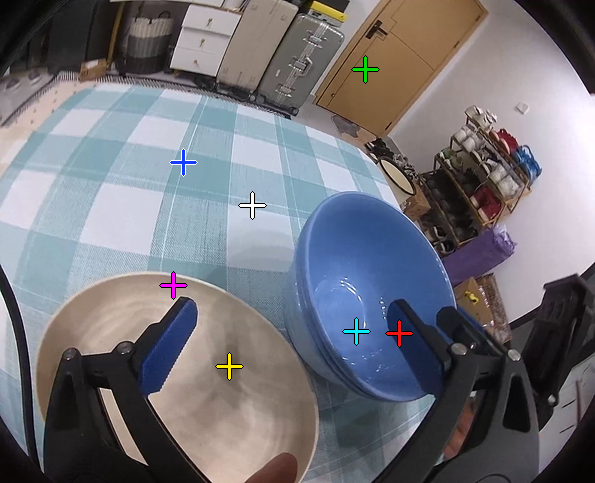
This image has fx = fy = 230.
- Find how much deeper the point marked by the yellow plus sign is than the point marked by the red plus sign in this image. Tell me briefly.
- The gap is 2.8 inches.
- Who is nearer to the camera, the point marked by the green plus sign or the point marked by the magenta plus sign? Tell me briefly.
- The point marked by the magenta plus sign.
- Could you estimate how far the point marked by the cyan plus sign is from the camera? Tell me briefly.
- It's 9.6 inches away.
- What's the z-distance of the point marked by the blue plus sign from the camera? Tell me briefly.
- Looks like 11.6 inches.
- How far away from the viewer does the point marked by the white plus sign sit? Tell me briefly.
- 12.2 inches.
